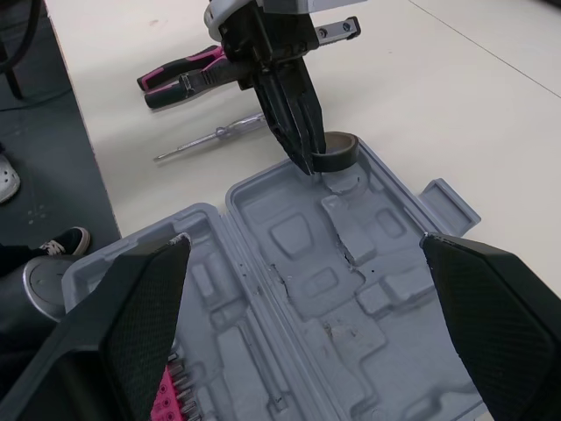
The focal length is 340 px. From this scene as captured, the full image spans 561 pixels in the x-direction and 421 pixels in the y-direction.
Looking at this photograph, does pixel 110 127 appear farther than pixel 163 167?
Yes

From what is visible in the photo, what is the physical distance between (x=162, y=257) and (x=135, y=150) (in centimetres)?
28.1

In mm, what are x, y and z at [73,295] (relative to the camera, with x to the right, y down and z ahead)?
(-143, 55, 233)

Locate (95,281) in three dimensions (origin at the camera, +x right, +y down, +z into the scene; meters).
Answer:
(-0.138, 0.049, 0.253)

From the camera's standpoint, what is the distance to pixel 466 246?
8.4 centimetres

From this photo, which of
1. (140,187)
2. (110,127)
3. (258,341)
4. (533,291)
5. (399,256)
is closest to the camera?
(533,291)

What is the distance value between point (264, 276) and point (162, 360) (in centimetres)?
14.6

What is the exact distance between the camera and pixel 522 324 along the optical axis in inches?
2.44

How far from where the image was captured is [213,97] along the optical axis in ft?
1.150

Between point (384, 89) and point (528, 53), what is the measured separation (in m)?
0.150

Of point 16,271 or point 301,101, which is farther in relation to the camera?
point 16,271

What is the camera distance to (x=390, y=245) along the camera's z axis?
0.239 m

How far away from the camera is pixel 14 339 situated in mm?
300

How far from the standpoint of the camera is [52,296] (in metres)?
0.309

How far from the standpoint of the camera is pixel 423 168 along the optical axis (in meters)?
0.279

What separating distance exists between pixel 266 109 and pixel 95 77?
0.279m

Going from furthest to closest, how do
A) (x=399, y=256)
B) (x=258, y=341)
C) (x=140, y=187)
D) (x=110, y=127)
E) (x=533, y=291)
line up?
(x=110, y=127), (x=140, y=187), (x=399, y=256), (x=258, y=341), (x=533, y=291)

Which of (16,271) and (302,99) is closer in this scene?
(302,99)

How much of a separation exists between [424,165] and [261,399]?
213mm

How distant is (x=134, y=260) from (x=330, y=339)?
159 millimetres

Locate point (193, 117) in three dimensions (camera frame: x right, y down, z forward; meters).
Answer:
(-0.088, -0.096, 0.339)

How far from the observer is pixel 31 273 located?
0.307 metres

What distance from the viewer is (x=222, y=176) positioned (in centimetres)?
29.8
